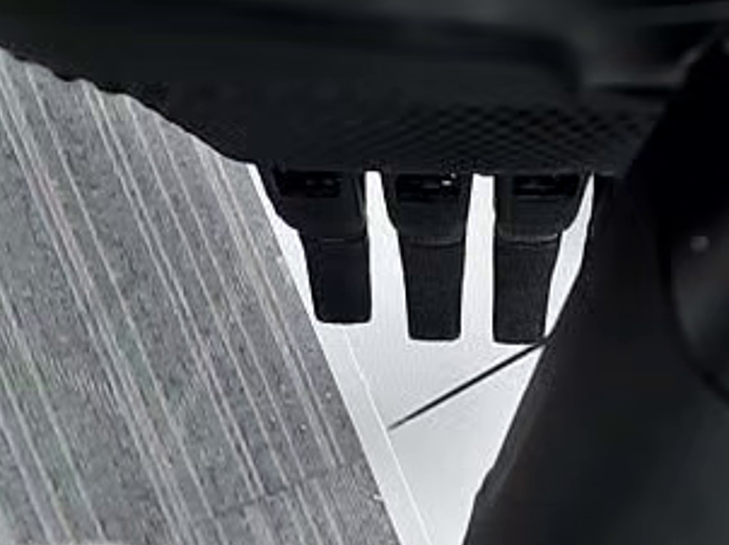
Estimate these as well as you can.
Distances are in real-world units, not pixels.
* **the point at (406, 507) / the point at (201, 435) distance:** 17.7 cm
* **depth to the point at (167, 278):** 62.7 cm
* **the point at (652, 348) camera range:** 3.9 cm
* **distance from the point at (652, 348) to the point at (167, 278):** 61.4 cm
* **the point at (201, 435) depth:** 59.3 cm
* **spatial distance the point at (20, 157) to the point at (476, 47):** 64.8 cm
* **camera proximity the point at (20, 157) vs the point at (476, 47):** the point at (476, 47)
